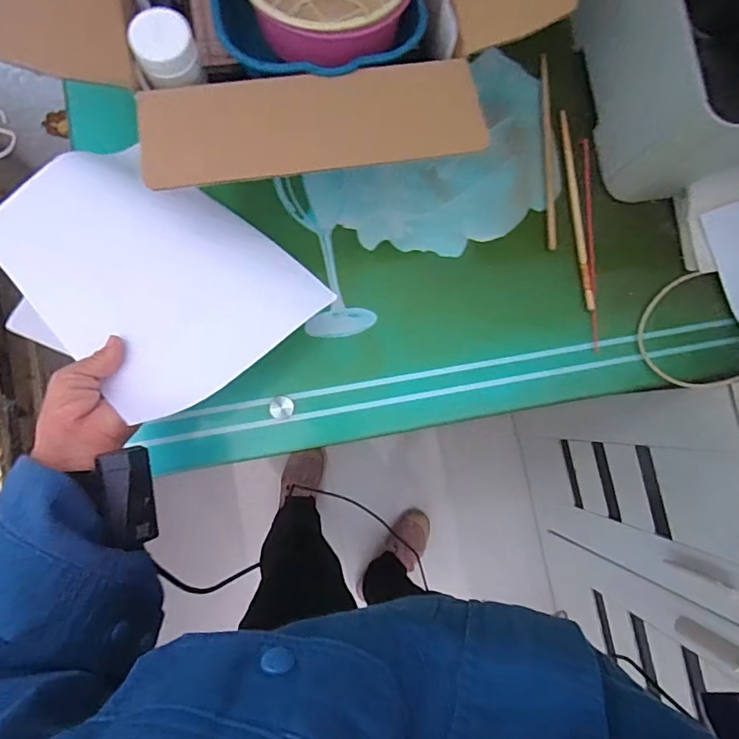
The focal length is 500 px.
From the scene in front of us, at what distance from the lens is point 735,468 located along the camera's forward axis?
22.36 inches

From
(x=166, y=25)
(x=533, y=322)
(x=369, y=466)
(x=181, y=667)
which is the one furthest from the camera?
(x=369, y=466)

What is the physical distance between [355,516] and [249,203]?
0.898m

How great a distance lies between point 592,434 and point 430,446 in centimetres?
125.6

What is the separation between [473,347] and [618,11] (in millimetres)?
386

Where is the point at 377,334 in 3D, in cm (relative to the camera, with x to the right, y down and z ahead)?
(1.0, -4.0, 57.3)

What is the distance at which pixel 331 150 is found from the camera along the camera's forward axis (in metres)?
0.426

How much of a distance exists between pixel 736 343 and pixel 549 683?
0.522 metres

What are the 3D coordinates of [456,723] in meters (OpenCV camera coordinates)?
(0.037, 0.150, 0.210)

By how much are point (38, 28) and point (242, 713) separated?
1.687 ft

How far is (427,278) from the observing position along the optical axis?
1.860ft

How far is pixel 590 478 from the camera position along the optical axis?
913 mm

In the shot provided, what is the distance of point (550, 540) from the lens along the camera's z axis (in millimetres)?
1154

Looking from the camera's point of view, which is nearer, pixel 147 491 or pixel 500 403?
pixel 147 491

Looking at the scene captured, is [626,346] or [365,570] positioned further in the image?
[365,570]

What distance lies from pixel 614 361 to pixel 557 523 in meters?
0.657

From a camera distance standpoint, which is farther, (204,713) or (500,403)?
(500,403)

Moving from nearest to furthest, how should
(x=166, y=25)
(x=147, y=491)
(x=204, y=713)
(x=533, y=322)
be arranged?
1. (x=204, y=713)
2. (x=147, y=491)
3. (x=166, y=25)
4. (x=533, y=322)

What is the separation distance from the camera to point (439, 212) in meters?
0.567

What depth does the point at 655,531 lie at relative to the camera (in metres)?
0.748

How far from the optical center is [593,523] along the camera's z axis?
947mm

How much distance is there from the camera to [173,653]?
0.220 m

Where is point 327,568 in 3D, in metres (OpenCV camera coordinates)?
(-0.067, 0.318, 0.791)
